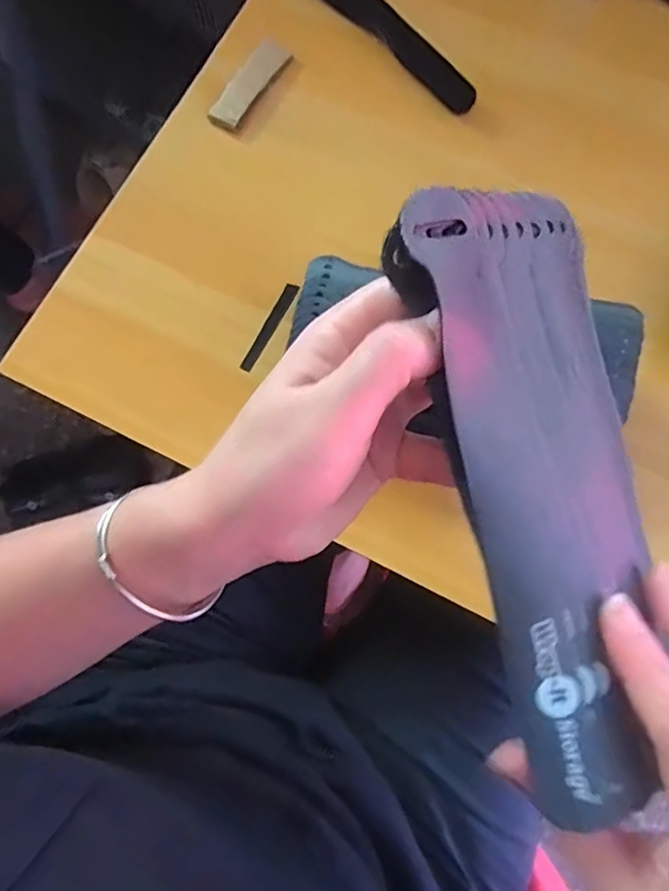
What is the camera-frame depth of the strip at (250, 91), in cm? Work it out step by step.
Edge pixels: (279, 44), (216, 126)
Physical span across the view ≈ 8.2 cm
Span in pixels = sqrt((279 - 216)^2 + (126 - 44)^2) = 103 px
Focal length ≈ 560 px
Depth = focal length * physical span / span in pixels = 560 * 8.2 / 103 = 44.6 cm
